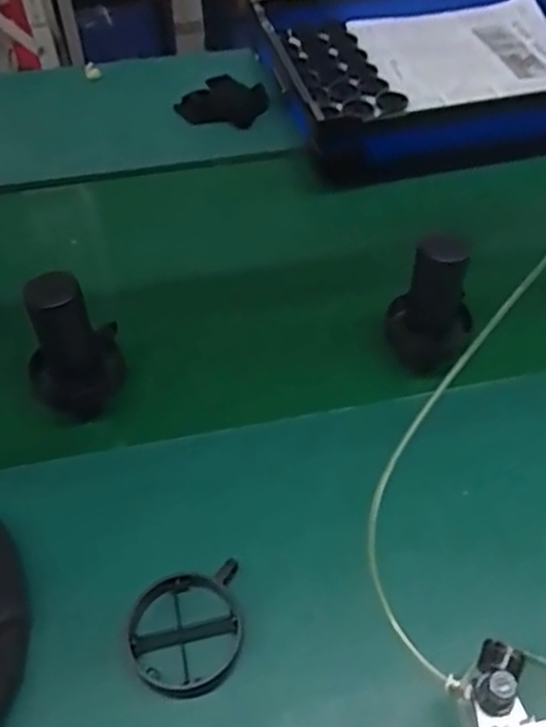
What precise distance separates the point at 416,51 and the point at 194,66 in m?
0.415

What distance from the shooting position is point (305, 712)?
598mm

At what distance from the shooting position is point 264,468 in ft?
2.409

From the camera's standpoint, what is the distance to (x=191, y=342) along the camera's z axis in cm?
87.2

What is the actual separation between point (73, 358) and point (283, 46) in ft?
2.670

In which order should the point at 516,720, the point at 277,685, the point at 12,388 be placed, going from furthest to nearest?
the point at 12,388 > the point at 277,685 > the point at 516,720

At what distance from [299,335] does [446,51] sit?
0.729 m

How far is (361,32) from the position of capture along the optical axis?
1.351 m

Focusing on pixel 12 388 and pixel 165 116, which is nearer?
pixel 12 388

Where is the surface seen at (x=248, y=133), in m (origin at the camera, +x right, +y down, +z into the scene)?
(-0.041, -0.389, 1.196)

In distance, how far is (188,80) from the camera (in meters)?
1.236

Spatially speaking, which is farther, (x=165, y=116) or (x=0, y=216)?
(x=165, y=116)

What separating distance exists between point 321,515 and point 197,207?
57.8cm

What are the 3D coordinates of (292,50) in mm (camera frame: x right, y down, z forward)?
(34, -563, 1273)

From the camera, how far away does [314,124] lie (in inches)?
41.92

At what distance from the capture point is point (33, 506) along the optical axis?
0.712 metres

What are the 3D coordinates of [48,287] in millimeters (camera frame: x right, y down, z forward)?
(-218, -74, 691)

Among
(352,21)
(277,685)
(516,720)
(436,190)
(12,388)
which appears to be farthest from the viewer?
(352,21)

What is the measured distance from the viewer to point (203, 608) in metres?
0.632

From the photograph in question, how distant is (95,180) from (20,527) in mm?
593

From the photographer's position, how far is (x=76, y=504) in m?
0.717

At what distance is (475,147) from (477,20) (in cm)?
43.6

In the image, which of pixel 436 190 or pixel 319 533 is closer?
pixel 319 533
